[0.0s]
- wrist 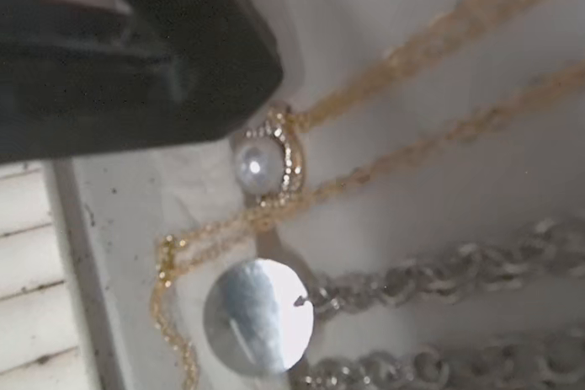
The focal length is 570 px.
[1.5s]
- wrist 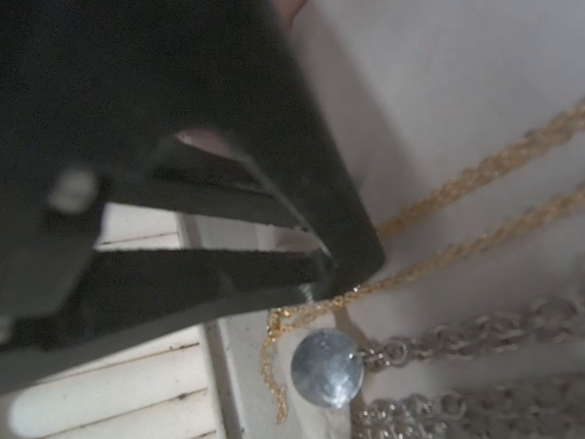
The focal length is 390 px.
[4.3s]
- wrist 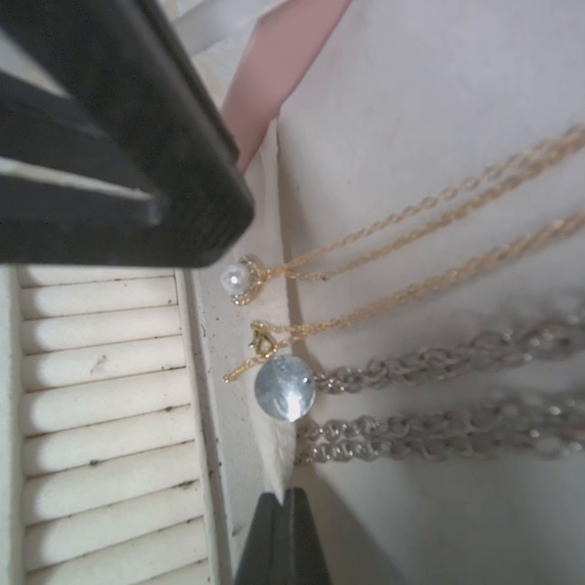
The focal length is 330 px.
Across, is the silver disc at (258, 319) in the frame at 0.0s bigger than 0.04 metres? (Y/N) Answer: N.
